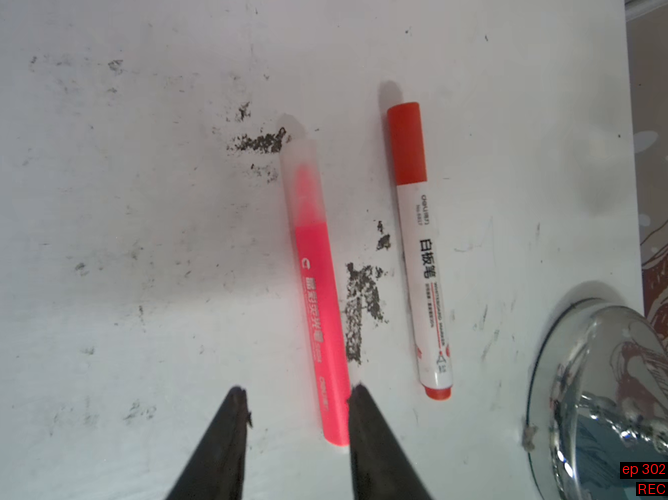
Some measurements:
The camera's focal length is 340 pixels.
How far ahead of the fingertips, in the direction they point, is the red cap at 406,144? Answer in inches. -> Approx. 4.1 inches
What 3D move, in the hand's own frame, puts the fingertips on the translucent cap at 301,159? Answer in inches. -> 0.1 inches right, 1.4 inches up and 3.6 inches forward
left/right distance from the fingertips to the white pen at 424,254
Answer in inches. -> 2.6 inches right
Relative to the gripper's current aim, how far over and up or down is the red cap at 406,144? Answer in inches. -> 2.2 inches right and 1.5 inches up
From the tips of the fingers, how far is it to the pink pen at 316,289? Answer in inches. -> Approx. 2.4 inches
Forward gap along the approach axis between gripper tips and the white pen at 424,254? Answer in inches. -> Approx. 3.3 inches
